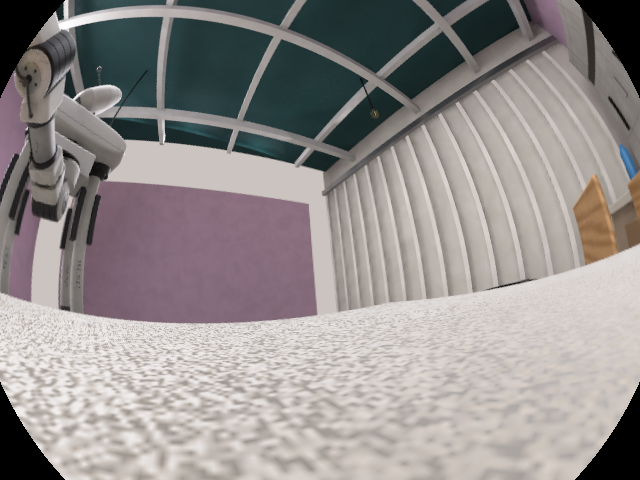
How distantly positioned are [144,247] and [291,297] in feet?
13.042

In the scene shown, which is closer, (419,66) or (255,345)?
(255,345)

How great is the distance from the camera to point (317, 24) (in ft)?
4.920

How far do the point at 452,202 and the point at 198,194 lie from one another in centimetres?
544.8

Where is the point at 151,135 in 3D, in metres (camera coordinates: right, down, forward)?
(-3.047, -1.889, 2.619)

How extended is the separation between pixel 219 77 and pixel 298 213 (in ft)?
14.775

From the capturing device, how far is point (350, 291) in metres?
3.758

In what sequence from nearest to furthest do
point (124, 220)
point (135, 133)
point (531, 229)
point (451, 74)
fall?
point (531, 229) → point (451, 74) → point (135, 133) → point (124, 220)

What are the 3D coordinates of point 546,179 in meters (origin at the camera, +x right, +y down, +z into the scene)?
(2.281, -0.609, 1.168)

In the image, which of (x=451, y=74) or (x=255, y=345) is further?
(x=451, y=74)

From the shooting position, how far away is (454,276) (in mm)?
2135

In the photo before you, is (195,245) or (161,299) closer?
(161,299)

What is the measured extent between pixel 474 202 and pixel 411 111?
1795 millimetres

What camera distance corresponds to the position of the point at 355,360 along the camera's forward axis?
0.093 m

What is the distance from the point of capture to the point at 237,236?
5.081 metres

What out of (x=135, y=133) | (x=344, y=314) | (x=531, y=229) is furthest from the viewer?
(x=135, y=133)

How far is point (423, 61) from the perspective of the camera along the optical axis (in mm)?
1919

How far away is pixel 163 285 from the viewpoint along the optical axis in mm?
3788

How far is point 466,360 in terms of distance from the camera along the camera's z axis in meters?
0.060

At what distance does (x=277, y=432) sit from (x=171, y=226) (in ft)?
18.039

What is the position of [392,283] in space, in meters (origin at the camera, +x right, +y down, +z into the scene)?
(1.075, 0.645, 2.959)

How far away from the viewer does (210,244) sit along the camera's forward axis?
4.654 meters

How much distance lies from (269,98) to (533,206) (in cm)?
359.3
